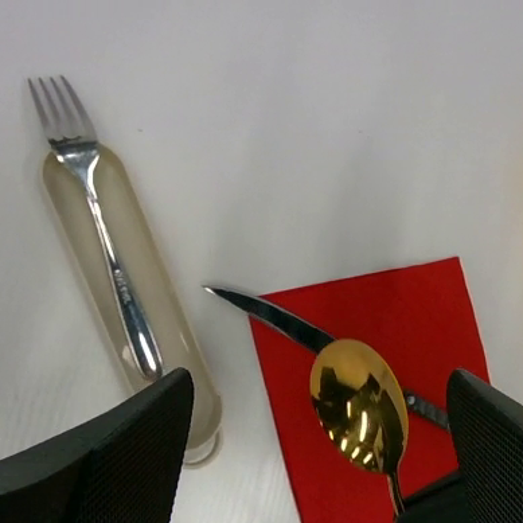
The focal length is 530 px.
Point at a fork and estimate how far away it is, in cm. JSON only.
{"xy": [69, 132], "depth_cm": 30.2}
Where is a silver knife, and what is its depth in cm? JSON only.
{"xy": [272, 315], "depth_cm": 36.1}
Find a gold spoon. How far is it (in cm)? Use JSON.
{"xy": [356, 394], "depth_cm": 20.1}
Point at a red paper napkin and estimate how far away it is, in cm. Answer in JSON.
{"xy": [413, 313], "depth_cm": 42.0}
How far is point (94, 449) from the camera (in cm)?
9.2
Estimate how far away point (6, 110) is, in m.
0.300
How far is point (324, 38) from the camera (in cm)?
40.7
